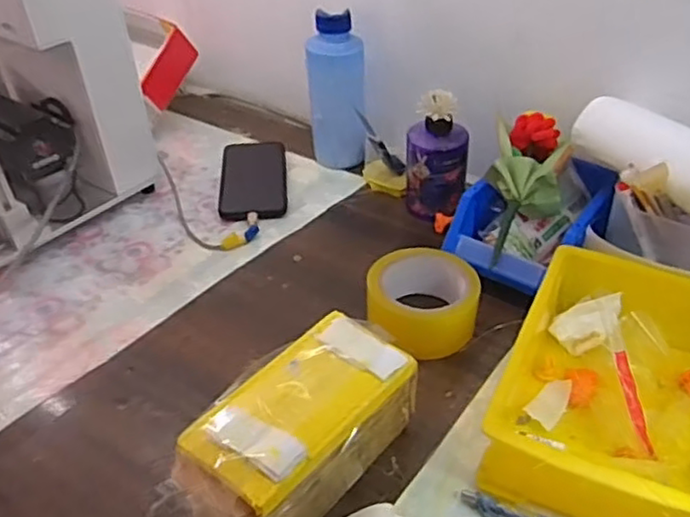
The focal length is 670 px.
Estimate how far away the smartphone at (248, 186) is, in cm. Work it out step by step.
Edge pixels: (261, 141), (261, 219)
Real span across the view ≈ 9.3 cm
Span in pixels = 219 - 141 = 78 px
Distance from the camera = focal length × real span / span in pixels = 670 × 9.3 / 78 = 79.9 cm
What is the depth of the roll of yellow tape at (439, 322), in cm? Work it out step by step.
Edge pixels: (365, 303), (479, 303)
Real span across the view ≈ 10.4 cm
Span in pixels = 479 - 365 = 114 px
Distance from the camera = focal length × real span / span in pixels = 670 × 10.4 / 114 = 61.1 cm
